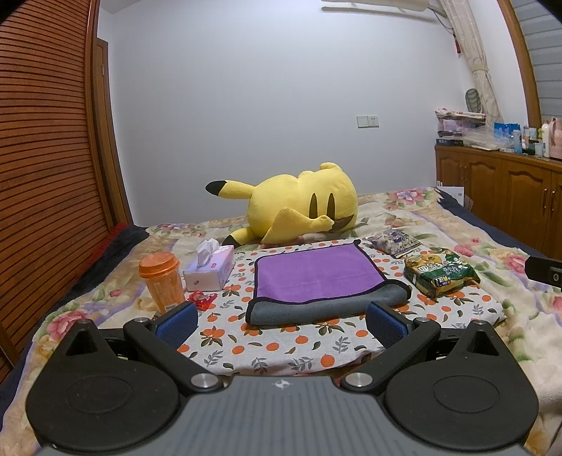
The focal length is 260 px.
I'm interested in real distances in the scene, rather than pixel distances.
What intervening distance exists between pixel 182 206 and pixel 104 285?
1.44 meters

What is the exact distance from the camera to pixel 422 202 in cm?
110.2

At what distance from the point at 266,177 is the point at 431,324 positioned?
193.0 cm

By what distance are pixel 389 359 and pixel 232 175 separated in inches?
77.91

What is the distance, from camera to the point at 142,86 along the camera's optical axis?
1.61 m

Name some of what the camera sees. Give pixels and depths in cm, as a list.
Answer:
- purple towel (318, 274): 62.0 cm
- orange-print cloth (281, 344): 41.2 cm
- green snack bag (438, 272): 47.4 cm
- tissue box (210, 268): 59.6 cm
- purple packet (393, 240): 68.3 cm
- yellow plush (299, 205): 87.2 cm

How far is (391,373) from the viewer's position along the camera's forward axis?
6.3cm

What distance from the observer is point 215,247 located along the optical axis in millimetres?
691

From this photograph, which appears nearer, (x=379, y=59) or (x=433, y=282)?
(x=433, y=282)

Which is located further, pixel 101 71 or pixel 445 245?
pixel 101 71

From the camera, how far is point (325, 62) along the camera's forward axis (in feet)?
5.32

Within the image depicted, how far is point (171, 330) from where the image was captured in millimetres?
112

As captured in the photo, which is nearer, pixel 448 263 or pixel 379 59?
pixel 448 263

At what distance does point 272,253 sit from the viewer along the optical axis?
78.5 centimetres

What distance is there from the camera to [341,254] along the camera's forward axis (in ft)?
2.32

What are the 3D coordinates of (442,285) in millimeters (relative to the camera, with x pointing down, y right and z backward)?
(83, 315, -448)

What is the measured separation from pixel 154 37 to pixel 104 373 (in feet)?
8.07

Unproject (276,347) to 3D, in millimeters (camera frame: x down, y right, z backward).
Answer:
(171, -12, -404)
